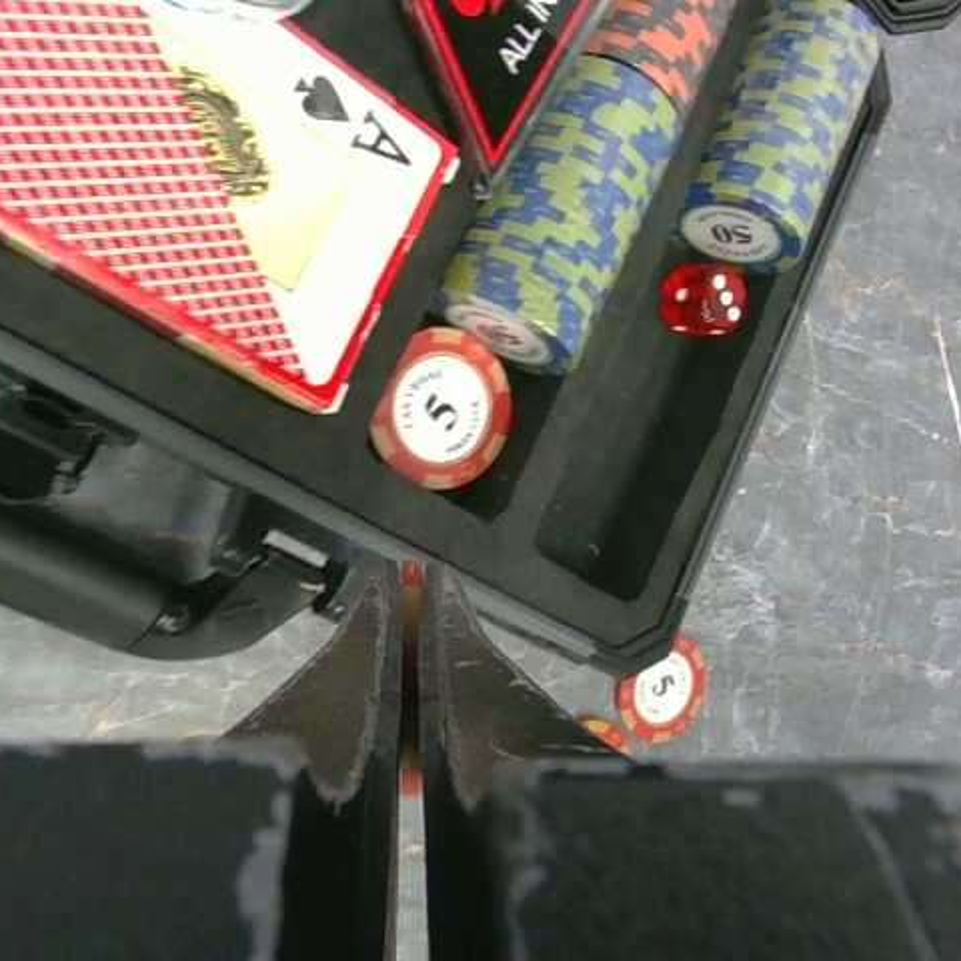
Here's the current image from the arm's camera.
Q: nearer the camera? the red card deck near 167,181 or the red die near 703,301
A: red card deck
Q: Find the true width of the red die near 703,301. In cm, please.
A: 2.5
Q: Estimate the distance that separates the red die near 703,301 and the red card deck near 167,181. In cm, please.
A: 15.2
